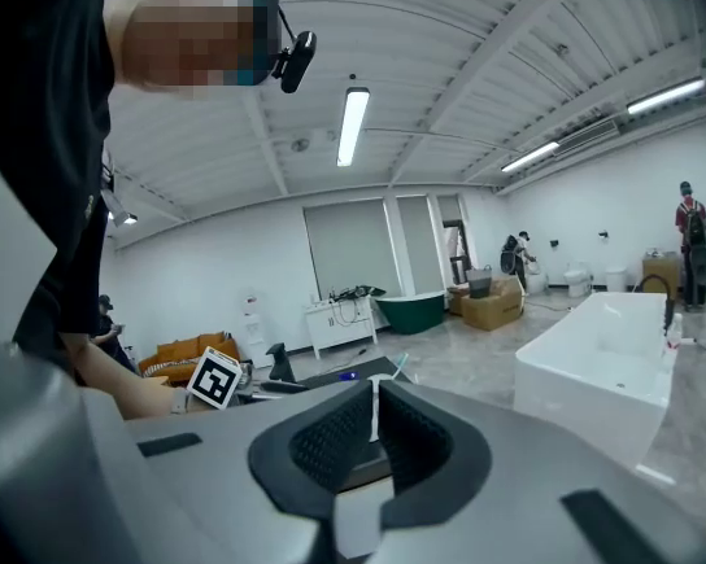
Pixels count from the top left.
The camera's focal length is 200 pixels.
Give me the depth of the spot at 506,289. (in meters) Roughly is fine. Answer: 2.27 meters
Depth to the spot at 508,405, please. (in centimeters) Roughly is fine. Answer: 99 centimeters
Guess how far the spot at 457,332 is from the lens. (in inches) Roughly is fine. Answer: 100 inches
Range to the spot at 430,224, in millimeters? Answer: 3769 millimeters
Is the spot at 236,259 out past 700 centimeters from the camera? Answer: no
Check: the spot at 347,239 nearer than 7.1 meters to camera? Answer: yes
